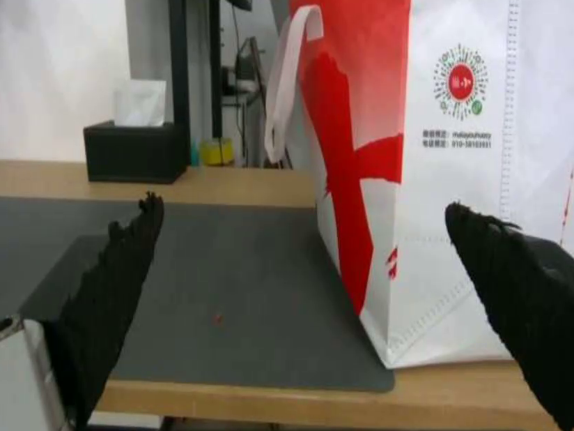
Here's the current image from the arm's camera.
Depth of pixel (345, 315) minus depth of pixel (529, 407), in centimetres? Round it. -> Approx. 9 cm.
Depth of pixel (77, 55) minus depth of pixel (93, 314), in centimetres? Round it. -> Approx. 79 cm.
Depth of pixel (7, 180) minus depth of pixel (210, 391), in centimetres? Round it. -> Approx. 44 cm.
Roughly how far is pixel (210, 391) from pixel (174, 200) in the actual scene, in centimetres? Round it. -> Approx. 44 cm.
